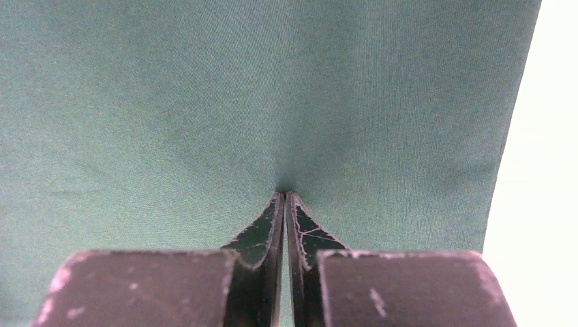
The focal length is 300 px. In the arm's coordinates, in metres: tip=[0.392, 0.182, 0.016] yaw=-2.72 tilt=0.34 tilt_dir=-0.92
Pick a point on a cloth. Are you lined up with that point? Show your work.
Cloth: pixel (187, 105)
Spot straight below the gripper: (284, 196)
Gap right in the image ≈ -0.043 m
Gap up in the image ≈ 0.047 m
Image right, in the arm's axes = (cos(yaw), sin(yaw)) = (cos(-2.72), sin(-2.72)) = (-0.912, -0.409)
Image up, in the arm's axes = (-sin(yaw), cos(yaw)) = (0.409, -0.912)
Move = gap right × image right + gap up × image up = -0.043 × (-0.912, -0.409) + 0.047 × (0.409, -0.912) = (0.058, -0.025) m
Goal = tip + move = (0.392, 0.182) + (0.058, -0.025) = (0.450, 0.157) m
Distance to move = √(0.058² + (-0.025)²) = 0.063 m
Lined up (within 0.02 m)? 0.063 ≥ 0.02, so no
